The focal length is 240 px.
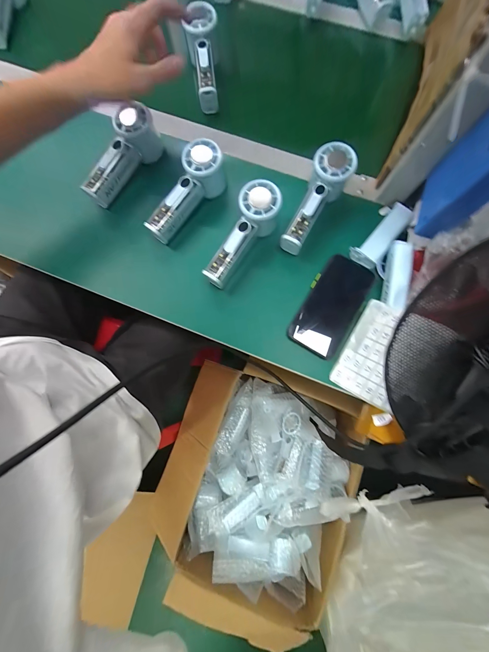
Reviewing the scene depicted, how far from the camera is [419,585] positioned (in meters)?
0.361

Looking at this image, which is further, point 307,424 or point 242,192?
point 307,424

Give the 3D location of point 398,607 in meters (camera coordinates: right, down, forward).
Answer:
(0.226, 0.411, 0.355)

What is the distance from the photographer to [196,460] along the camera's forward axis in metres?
0.655

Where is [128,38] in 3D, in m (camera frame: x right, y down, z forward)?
(-0.131, -0.327, 0.275)

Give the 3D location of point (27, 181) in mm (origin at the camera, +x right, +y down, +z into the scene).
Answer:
(-347, -230, 387)

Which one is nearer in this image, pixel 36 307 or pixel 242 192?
pixel 242 192

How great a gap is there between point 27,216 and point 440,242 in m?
0.608

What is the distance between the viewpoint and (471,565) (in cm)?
36.0

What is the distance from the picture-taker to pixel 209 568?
58.5cm

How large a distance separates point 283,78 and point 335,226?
0.747 m

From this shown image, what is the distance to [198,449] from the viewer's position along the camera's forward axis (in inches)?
26.02

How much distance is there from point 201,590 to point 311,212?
2.709ft

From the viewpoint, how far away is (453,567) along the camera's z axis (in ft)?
1.202

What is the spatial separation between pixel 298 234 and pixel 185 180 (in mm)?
179

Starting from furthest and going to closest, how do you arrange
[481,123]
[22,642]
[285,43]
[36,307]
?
[285,43] → [36,307] → [481,123] → [22,642]

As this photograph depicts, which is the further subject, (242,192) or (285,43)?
(285,43)

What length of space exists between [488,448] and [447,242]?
220 mm

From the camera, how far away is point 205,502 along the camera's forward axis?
64.5 centimetres

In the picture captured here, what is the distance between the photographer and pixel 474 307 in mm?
303

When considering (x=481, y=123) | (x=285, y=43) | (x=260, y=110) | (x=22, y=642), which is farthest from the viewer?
(x=260, y=110)

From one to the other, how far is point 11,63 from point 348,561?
4.271 ft

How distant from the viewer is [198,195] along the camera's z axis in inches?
14.30
